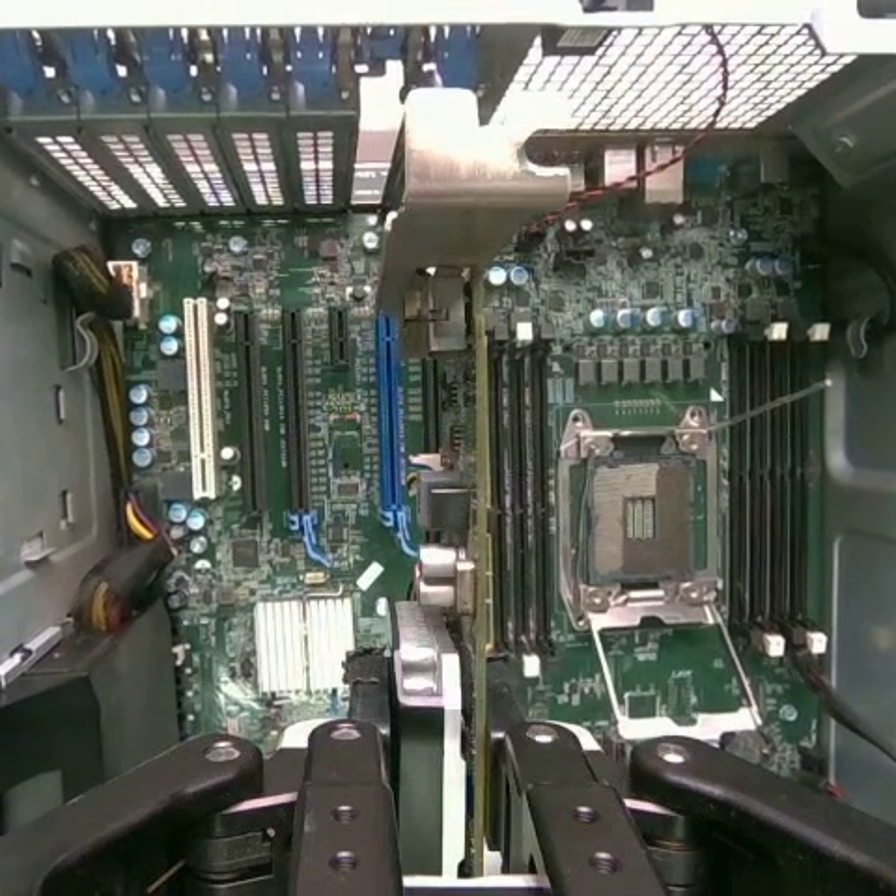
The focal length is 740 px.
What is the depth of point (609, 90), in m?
0.26
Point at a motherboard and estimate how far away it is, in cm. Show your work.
Pixel: (297, 430)
Edge pixels: (133, 464), (818, 464)
Size in pixels = 818 − 133 = 685 px
True size ≈ 31.6 cm
Distance = focal length × true size / size in pixels = 740 × 31.6 / 685 = 34.1 cm
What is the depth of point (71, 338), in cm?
28.1
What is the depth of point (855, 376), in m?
0.33
